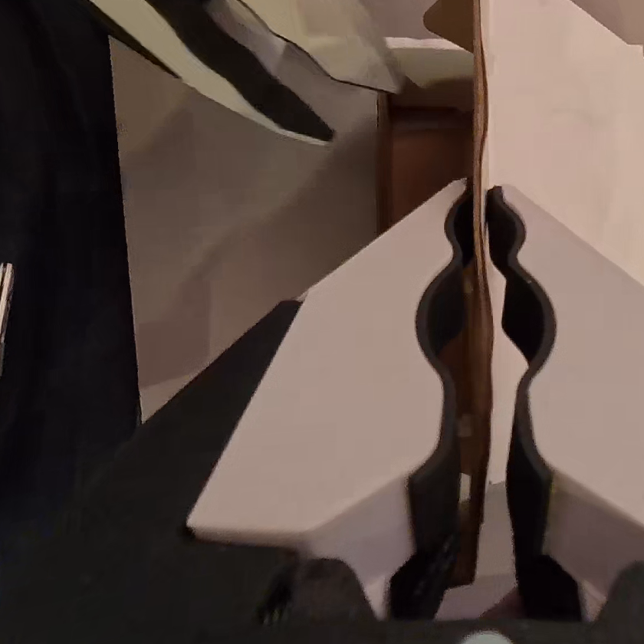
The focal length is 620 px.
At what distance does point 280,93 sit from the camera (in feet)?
0.78

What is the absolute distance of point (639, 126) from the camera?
0.23m

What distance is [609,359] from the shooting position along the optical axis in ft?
0.26

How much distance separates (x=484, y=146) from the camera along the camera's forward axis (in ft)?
0.40

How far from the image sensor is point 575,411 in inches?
2.90

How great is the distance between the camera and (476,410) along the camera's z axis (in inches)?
5.31

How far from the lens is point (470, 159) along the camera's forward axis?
272mm

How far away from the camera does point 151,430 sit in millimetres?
85
